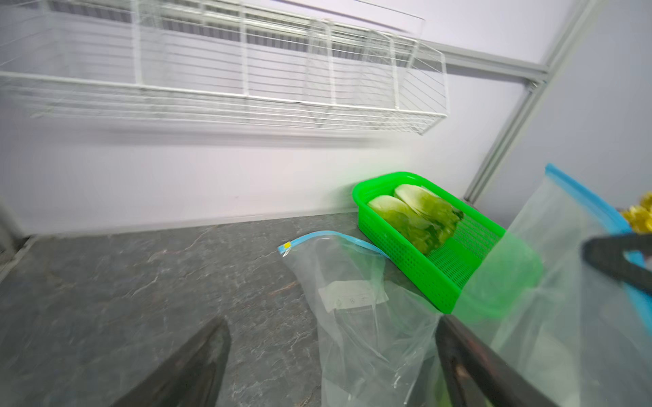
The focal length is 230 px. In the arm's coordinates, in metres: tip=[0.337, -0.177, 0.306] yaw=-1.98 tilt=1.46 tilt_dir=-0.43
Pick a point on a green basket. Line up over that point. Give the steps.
Green basket: pixel (440, 273)
Spot straight below the gripper: below the image
Offset right in the image ≈ 0.225 m
Offset up in the image ≈ 0.214 m
Image right, in the arm's axes = (cos(yaw), sin(yaw)) = (cos(-1.98), sin(-1.98)) = (-0.398, -0.917)
Image up, in the arm's axes = (-sin(yaw), cos(yaw)) = (0.917, -0.398)
Move = offset right × image right + offset up × image up = 0.225 × (-0.398, -0.917) + 0.214 × (0.917, -0.398) = (0.107, -0.291) m
Goal = tip + move = (0.337, -0.177) + (0.107, -0.291) = (0.444, -0.468) m
Distance to move = √(0.107² + (-0.291)²) = 0.310 m
Lined up before the move (within 0.02 m)? 0.310 ≥ 0.02, so no
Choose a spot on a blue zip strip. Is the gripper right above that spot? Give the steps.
Blue zip strip: pixel (284, 248)
Spot straight below the gripper: below the image
Offset right in the image ≈ -0.055 m
Offset up in the image ≈ 0.320 m
Image right, in the arm's axes = (cos(yaw), sin(yaw)) = (cos(-1.98), sin(-1.98)) = (-0.398, -0.917)
Image up, in the arm's axes = (-sin(yaw), cos(yaw)) = (0.917, -0.398)
Move = offset right × image right + offset up × image up = -0.055 × (-0.398, -0.917) + 0.320 × (0.917, -0.398) = (0.315, -0.077) m
Goal = tip + move = (0.337, -0.177) + (0.315, -0.077) = (0.652, -0.254) m
Distance to move = √(0.315² + (-0.077)²) = 0.324 m
Lined up (within 0.02 m)? 0.324 ≥ 0.02, so no
